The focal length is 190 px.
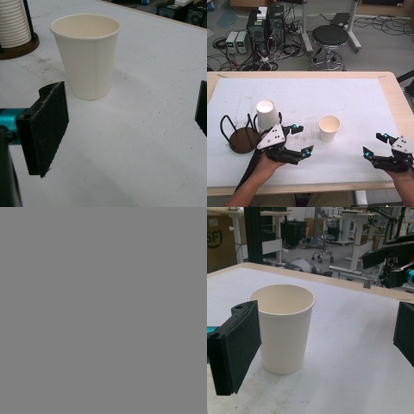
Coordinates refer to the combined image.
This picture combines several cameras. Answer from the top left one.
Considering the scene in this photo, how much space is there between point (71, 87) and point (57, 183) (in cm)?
12.7

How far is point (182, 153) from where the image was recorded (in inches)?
7.45

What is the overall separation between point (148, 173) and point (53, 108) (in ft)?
0.405

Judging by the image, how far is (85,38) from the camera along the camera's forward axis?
186 millimetres

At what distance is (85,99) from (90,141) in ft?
0.221

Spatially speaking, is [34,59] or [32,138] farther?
[34,59]

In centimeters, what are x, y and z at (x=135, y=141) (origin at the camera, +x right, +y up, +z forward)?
(3.6, -4.2, 20.2)

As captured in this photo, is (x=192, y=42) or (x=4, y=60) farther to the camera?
(x=192, y=42)

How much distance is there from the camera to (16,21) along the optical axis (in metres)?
0.323

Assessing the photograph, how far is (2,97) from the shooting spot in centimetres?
26.1

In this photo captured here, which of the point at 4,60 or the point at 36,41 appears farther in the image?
the point at 36,41

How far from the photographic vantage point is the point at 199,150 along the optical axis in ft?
0.628

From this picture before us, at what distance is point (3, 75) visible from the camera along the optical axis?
0.299m

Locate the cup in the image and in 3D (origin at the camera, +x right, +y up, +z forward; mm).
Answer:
(86, 55), at (-17, 51, 202)

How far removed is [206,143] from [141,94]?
104 millimetres

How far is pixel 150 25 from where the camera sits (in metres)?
0.447

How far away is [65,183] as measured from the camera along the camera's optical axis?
6.76 inches

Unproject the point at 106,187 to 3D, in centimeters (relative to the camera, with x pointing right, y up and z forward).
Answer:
(0.3, -7.5, 16.8)
